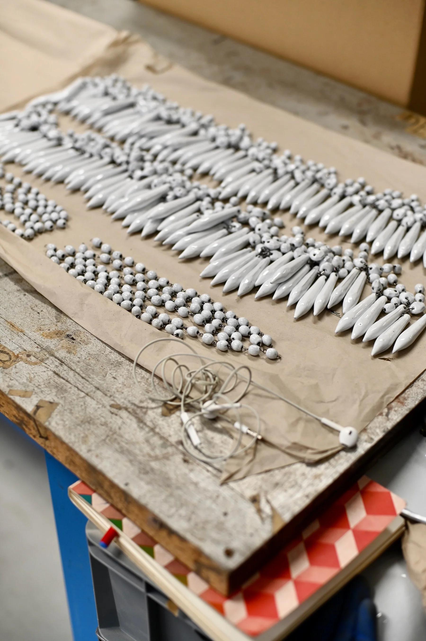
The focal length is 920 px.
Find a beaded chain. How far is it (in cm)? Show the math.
Position in the image: (159, 295)
Edge pixels: (48, 245), (278, 357)
Size in the image = √((278 - 48)² + (357 - 245)²) = 256 px
Actual size ≈ 24.2 cm
Depth = focal length × actual size / size in the image = 920 × 24.2 / 256 = 87.0 cm
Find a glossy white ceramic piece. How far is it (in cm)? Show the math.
Position in the image: (368, 318)
Edge pixels: (352, 338), (385, 296)
Size in the image = √((385 - 352)² + (338 - 296)²) = 53 px
Actual size ≈ 4.9 cm
Depth = focal length × actual size / size in the image = 920 × 4.9 / 53 = 85.1 cm
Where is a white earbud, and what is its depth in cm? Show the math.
Position in the image: (216, 408)
Edge pixels: (201, 411), (240, 404)
Size in the image = √((240 - 201)² + (411 - 404)²) = 40 px
Actual size ≈ 3.3 cm
Depth = focal length × actual size / size in the image = 920 × 3.3 / 40 = 75.9 cm
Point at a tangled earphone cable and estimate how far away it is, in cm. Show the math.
Position in the image: (213, 397)
Edge pixels: (134, 368), (351, 447)
Size in the image = √((351 - 134)² + (447 - 368)²) = 231 px
Actual size ≈ 19.4 cm
Depth = focal length × actual size / size in the image = 920 × 19.4 / 231 = 77.3 cm
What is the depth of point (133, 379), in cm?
80.2
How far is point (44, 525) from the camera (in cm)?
103.9
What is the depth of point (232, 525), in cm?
69.2
